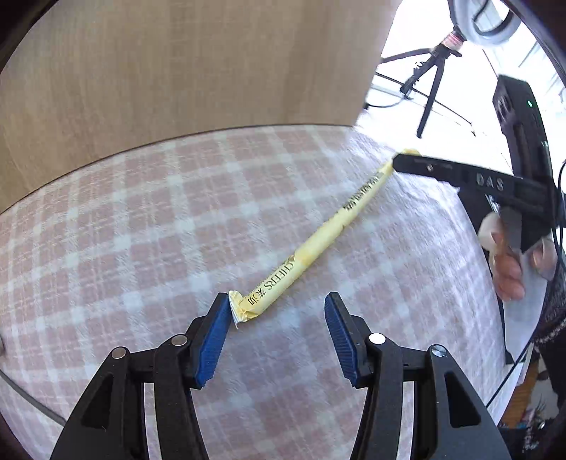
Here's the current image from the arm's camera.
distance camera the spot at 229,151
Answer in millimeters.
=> 119 mm or so.
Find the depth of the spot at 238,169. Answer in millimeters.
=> It's 116 mm away.
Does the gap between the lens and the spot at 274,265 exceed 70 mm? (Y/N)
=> Y
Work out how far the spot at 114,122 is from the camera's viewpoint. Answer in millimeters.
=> Around 94 mm.
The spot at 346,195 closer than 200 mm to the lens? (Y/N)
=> Y
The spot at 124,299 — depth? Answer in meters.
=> Estimated at 0.076 m.
